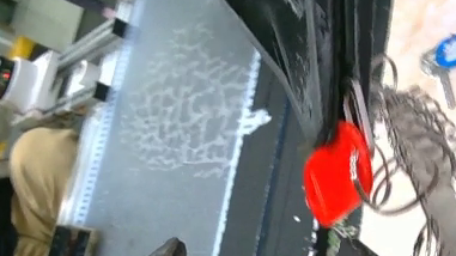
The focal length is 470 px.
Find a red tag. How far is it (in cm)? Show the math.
Position in the image: (332, 195)
Edges: (313, 152), (359, 195)
Apparent span = sqrt((359 - 313)**2 + (195 - 152)**2) = 63 px
True span ~ 1.8 cm
Distance from the camera = focal length * true span / apparent span = 470 * 1.8 / 63 = 13.4 cm
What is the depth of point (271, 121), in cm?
44.8
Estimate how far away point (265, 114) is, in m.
0.46
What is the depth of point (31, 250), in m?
1.01
